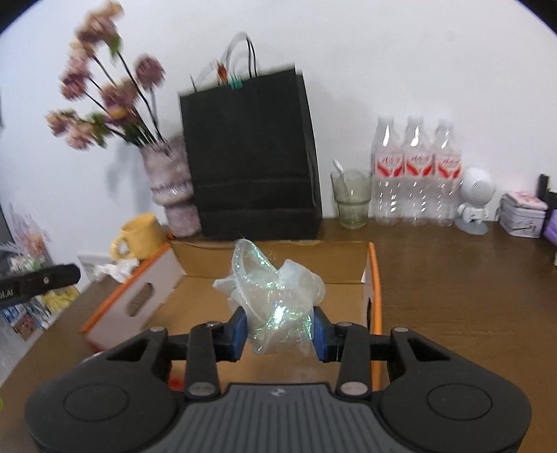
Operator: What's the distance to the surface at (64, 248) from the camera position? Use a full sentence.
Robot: The surface at (64, 248) has a depth from the camera of 109.4 centimeters.
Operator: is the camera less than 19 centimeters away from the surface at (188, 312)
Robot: nope
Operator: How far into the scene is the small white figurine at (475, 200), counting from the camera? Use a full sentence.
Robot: The z-distance from the camera to the small white figurine at (475, 200) is 41.1 centimeters.
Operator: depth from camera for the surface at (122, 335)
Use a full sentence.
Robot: The camera sees the surface at (122, 335) at a depth of 29.8 centimeters.
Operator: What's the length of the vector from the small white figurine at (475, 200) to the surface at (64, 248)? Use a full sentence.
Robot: The distance from the small white figurine at (475, 200) to the surface at (64, 248) is 176.0 centimeters.
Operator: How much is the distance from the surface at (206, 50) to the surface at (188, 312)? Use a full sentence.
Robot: The direct distance between the surface at (206, 50) and the surface at (188, 312) works out to 56.9 centimeters.
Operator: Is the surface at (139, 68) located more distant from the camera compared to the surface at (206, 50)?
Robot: nope
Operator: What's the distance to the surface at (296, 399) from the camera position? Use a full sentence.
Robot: From the lens, the surface at (296, 399) is about 5.3 centimeters away.
